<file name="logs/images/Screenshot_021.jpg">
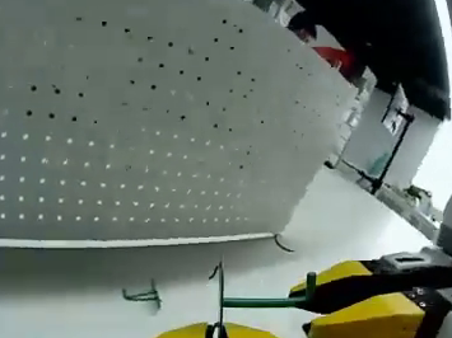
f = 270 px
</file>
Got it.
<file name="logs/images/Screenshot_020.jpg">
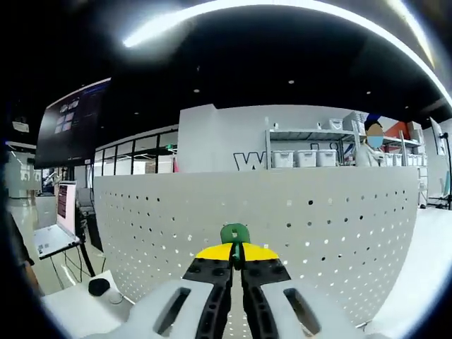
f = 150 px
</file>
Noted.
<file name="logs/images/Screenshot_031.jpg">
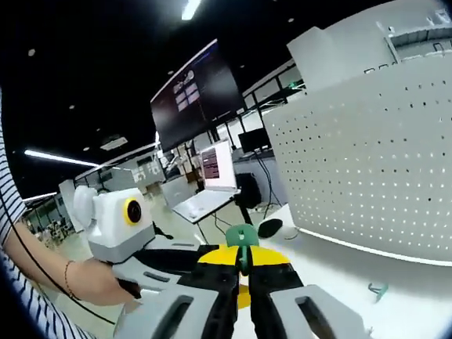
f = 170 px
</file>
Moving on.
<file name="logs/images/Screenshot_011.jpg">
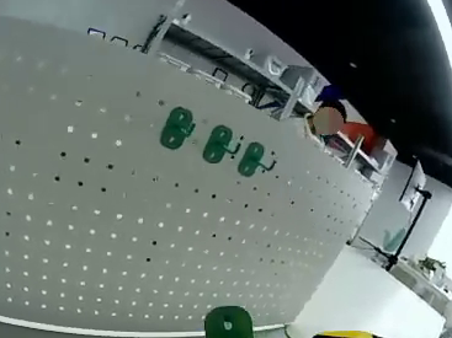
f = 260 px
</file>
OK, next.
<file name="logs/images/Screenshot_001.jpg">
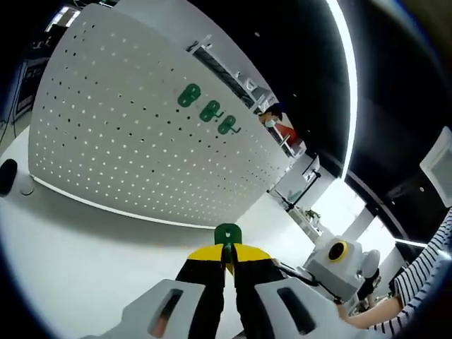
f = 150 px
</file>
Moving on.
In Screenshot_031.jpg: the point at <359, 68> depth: 150 cm.
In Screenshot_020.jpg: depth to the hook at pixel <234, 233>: 12 cm.
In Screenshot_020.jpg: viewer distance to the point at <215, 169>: 275 cm.
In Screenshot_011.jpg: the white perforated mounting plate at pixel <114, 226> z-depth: 27 cm.
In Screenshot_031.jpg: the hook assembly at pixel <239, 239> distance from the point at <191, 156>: 466 cm.
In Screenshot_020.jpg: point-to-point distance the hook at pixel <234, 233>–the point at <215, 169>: 266 cm.
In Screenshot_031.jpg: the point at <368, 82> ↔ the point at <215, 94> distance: 55 cm.
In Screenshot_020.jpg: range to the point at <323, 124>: 222 cm.
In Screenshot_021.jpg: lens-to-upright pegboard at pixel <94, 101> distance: 26 cm.
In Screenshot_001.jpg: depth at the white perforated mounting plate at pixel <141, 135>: 23 cm.
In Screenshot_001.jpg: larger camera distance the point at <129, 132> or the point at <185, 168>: The point at <185, 168>.
